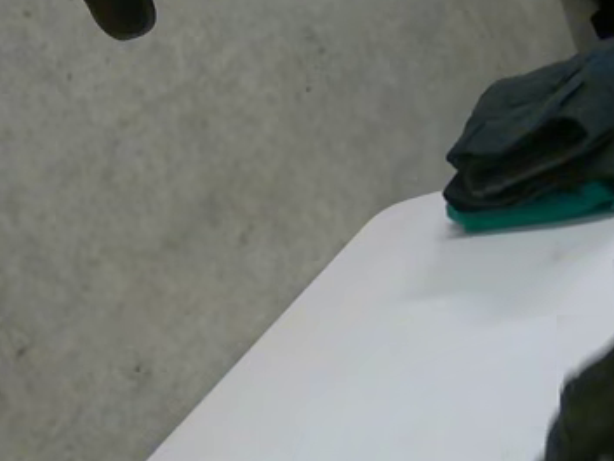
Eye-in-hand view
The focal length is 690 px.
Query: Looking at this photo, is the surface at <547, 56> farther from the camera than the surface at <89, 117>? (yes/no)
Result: Yes
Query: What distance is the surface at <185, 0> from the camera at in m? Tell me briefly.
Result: The surface at <185, 0> is at a depth of 0.87 m.
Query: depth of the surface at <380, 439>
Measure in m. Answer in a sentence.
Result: The distance from the camera to the surface at <380, 439> is 0.53 m.
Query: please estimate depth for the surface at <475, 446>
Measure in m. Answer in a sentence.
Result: From the lens, the surface at <475, 446> is about 0.45 m away.
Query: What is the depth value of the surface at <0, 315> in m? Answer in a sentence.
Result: From the viewpoint of this photo, the surface at <0, 315> is 0.68 m away.
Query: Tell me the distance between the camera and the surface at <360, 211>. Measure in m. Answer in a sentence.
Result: Along the camera's viewing axis, the surface at <360, 211> is 1.01 m out.
